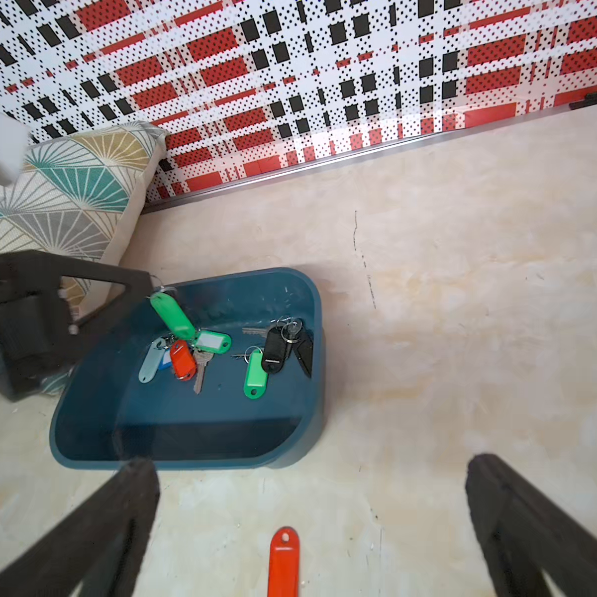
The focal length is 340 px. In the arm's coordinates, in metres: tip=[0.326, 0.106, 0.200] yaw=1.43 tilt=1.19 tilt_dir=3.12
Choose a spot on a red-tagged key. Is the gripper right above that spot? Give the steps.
Red-tagged key: at (184, 363)
Where the gripper would land: (385, 555)
Offset right in the picture ~ -0.192 m
Offset up in the picture ~ 0.159 m
Picture right, in the arm's axes = (cos(yaw), sin(yaw)) = (cos(1.43), sin(1.43)) = (0.140, 0.990)
Picture up, in the arm's axes = (-sin(yaw), cos(yaw)) = (-0.990, 0.140)
Move = offset right * picture right + offset up * picture up = -0.192 * (0.140, 0.990) + 0.159 * (-0.990, 0.140) = (-0.184, -0.168) m
Goal = tip + move = (0.326, 0.106) + (-0.184, -0.168) = (0.142, -0.062) m
Length of the move = sqrt((-0.184)**2 + (-0.168)**2) = 0.249 m
Lined up (within 0.02 m)? 0.249 >= 0.02, so no
